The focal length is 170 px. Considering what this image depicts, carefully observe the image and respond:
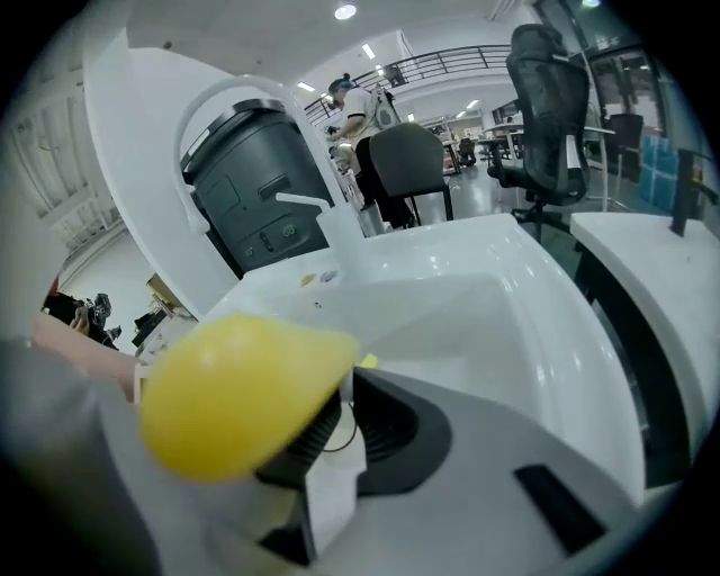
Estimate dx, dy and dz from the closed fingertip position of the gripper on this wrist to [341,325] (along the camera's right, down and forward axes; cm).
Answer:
(-1.2, 2.4, 21.8)

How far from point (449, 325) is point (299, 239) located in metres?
0.568

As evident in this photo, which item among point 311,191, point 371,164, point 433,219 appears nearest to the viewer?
point 311,191

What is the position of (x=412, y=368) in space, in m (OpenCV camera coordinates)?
(0.108, 0.147, 0.274)

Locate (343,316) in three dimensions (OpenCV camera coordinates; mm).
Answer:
(-14, 57, 310)

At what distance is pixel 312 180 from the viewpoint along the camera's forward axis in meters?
0.533

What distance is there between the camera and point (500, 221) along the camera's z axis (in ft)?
0.674

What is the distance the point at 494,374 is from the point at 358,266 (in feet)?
0.755

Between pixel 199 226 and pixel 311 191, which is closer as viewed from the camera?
pixel 199 226

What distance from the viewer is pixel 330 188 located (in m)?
0.207

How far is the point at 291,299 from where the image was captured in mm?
348

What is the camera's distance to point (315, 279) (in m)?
0.337

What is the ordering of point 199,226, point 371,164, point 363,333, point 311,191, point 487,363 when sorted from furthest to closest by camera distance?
1. point 371,164
2. point 311,191
3. point 363,333
4. point 199,226
5. point 487,363

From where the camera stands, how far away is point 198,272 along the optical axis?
563mm

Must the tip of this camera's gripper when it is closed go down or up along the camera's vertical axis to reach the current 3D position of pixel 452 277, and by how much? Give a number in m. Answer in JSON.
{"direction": "up", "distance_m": 0.064}

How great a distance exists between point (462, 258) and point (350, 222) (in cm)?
16.4

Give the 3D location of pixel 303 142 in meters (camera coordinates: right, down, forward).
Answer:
(-0.174, -0.523, 0.496)

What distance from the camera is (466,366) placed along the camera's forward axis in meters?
0.213

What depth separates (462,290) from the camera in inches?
7.89

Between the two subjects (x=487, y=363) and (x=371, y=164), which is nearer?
(x=487, y=363)

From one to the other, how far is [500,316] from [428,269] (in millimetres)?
109

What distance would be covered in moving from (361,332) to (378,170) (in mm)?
1062

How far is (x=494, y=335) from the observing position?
0.508 ft

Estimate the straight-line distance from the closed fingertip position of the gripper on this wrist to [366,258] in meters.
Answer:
0.183

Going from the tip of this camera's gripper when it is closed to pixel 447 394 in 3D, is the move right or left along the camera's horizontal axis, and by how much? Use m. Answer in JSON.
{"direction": "right", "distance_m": 0.052}

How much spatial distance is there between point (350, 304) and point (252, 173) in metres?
0.570

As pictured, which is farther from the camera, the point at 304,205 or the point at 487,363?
the point at 304,205
